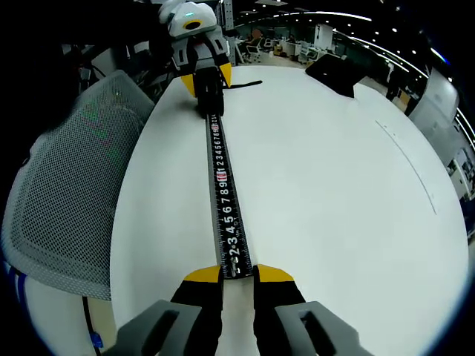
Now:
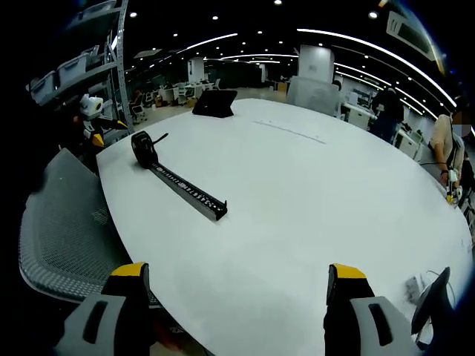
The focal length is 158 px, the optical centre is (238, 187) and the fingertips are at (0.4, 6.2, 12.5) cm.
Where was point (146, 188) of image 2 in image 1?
[189, 142]
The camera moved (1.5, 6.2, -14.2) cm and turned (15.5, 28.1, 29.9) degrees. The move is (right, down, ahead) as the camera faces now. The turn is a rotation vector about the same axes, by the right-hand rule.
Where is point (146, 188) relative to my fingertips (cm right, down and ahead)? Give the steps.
Same point in image 1: (189, 142)
Lens distortion: large, but it has little effect on this depth
Corrected for the turn = (189, 142) rotated by (-15.5, -28.1, -29.9) degrees = (72, 243)
Parallax in x = 72 − 146 = -74 px
Pixels from centre = 72 − 238 = -166 px
Depth = (focal length × move right − pixels from centre × move ahead) ÷ parallax = (158 × 1.5 − (-166) × (-14.2)) ÷ (-74) = (237 − 2357.2) ÷ (-74) = -2120.2 ÷ (-74) = 28.7 cm
Right of the camera ≈ -19.2 cm
Down from the camera ≈ 0.1 cm
From the fingertips = (right, down, depth) − fingertips = (-19.2, 0.1, 28.7) − (0.4, 6.2, 12.5) = (-19.6, -6.1, 16.2) cm
Between the fingers? no
